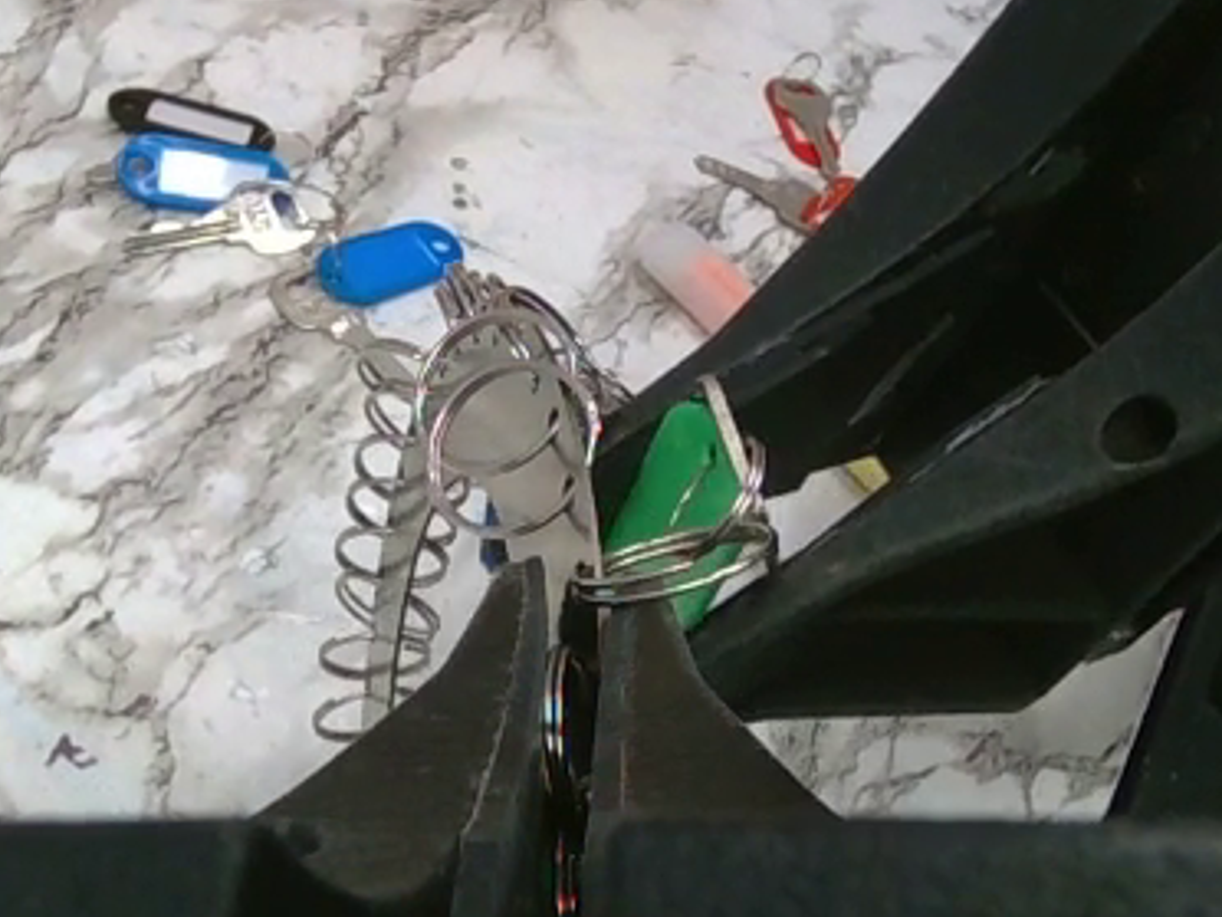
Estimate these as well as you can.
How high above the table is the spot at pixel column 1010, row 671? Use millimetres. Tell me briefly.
Its height is 127mm.
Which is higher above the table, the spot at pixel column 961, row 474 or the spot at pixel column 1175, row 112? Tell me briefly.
The spot at pixel column 1175, row 112 is higher.
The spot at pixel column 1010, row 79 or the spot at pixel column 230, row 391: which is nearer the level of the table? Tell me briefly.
The spot at pixel column 230, row 391 is lower.
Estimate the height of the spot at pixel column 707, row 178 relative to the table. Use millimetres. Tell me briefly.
It's 0mm up.
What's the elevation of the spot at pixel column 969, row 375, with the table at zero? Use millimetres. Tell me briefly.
Its height is 148mm.
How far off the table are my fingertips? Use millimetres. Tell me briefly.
I'd estimate 156mm.
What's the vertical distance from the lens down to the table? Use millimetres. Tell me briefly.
The camera is at 279mm.
